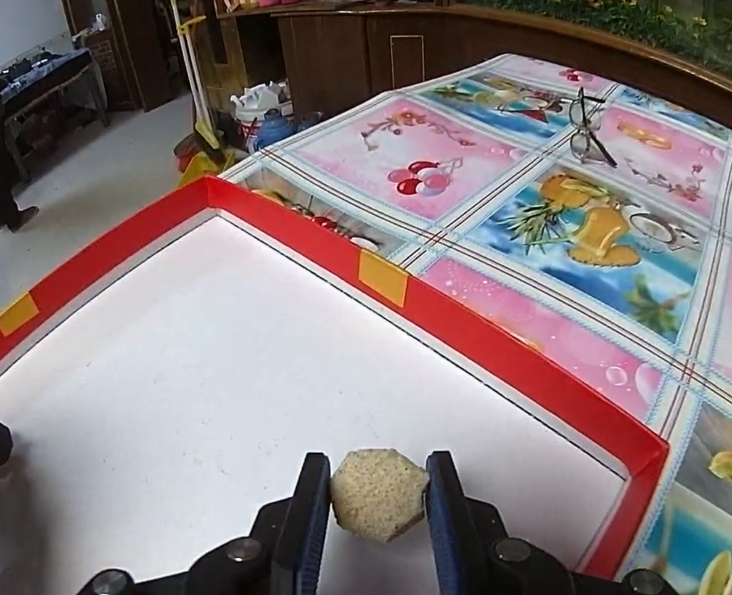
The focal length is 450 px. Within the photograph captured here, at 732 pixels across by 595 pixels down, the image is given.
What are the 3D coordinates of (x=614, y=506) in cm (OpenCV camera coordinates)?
(8.0, 6.4, 11.5)

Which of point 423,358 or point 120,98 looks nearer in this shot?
point 423,358

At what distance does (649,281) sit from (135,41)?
3.561 metres

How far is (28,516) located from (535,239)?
0.867 feet

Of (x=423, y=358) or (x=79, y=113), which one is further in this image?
(x=79, y=113)

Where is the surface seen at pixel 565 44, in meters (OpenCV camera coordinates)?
(0.478, -0.641, 0.897)

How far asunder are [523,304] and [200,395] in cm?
13.8

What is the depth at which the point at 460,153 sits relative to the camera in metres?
0.295

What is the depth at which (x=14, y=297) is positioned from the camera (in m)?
1.464

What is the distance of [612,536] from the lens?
0.326ft

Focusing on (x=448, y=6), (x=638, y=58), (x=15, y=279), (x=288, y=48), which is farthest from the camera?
(x=15, y=279)

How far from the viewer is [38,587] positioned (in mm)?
99

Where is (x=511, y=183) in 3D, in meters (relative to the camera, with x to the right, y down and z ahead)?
(0.090, -0.073, 0.264)

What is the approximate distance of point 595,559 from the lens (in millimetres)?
99

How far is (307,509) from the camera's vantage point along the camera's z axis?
8.6cm

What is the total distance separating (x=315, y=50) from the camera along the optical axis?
50.70 inches

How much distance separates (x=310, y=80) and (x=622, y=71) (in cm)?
97.5

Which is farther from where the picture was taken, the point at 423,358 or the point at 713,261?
the point at 713,261

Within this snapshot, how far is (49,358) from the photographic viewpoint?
17.6cm

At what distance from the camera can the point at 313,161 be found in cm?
28.4

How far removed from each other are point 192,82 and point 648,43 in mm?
1655

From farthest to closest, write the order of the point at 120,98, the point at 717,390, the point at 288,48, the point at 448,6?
the point at 120,98
the point at 288,48
the point at 448,6
the point at 717,390

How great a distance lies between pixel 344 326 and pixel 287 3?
1585 millimetres
